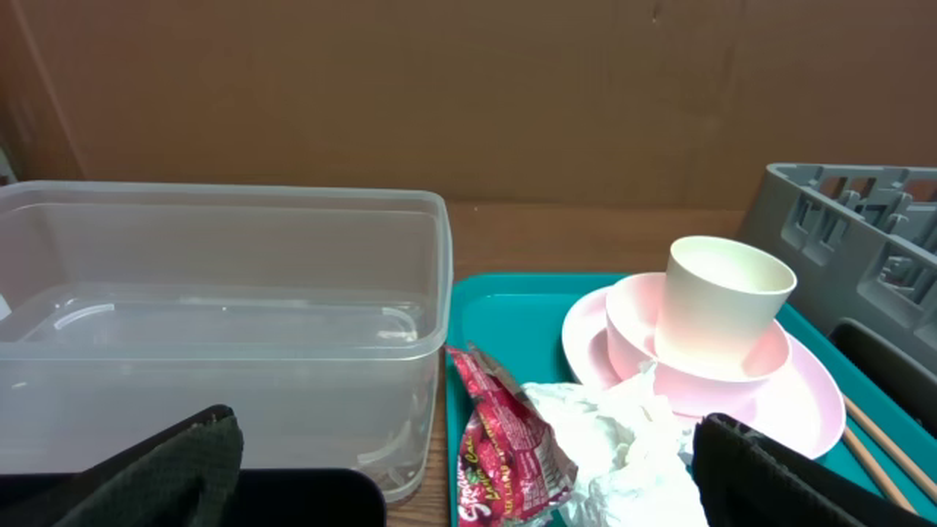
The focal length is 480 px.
<question>Is the teal tray at [508, 306] or the bowl at [704, 390] located farther from the gripper's fingertips?
[1] the teal tray
[2] the bowl</question>
<answer>[1] the teal tray</answer>
<question>Given the fingertips' 16in straight-line range, does the red snack wrapper at [516, 476] lie out of range?
[1] No
[2] Yes</question>
<answer>[1] No</answer>
